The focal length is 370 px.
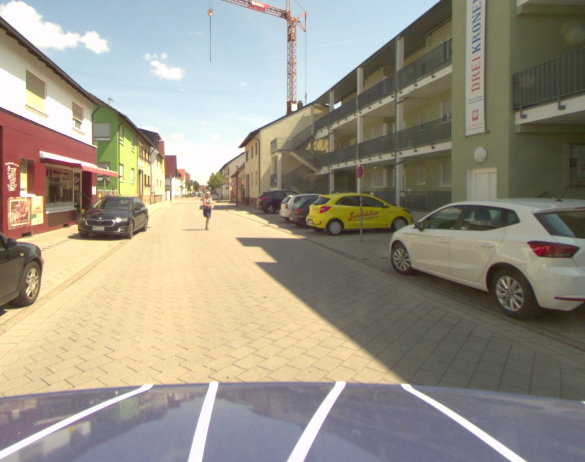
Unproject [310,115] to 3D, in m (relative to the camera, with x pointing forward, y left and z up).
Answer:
(34.38, -1.34, 10.58)

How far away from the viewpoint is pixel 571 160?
11.3 m

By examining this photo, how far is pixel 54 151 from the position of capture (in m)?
13.0

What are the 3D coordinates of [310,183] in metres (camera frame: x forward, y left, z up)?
(35.04, -1.19, 4.38)

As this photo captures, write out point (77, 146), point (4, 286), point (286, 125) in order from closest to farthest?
1. point (4, 286)
2. point (77, 146)
3. point (286, 125)

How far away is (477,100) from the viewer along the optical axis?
11.8m

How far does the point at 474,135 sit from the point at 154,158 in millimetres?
44171

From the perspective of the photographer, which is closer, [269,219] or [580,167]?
[580,167]

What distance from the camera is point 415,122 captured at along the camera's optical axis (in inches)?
904

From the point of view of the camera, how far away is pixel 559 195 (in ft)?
37.2

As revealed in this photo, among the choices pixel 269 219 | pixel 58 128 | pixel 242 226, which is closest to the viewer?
pixel 58 128

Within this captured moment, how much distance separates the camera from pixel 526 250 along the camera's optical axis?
5.15 m

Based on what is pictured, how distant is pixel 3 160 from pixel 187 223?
1012cm

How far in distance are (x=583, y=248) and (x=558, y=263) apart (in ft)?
1.99

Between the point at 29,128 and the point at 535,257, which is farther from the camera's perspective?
the point at 29,128

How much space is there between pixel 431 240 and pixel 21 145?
1181cm

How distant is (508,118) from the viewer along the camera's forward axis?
1089 centimetres

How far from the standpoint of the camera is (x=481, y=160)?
11761 mm

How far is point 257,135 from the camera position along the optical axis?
3520 cm

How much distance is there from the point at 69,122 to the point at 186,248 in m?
9.47

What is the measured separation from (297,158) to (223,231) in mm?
17592

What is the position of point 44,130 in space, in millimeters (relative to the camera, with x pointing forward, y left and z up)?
(11967, 9173, 3650)

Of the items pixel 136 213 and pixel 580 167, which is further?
pixel 136 213
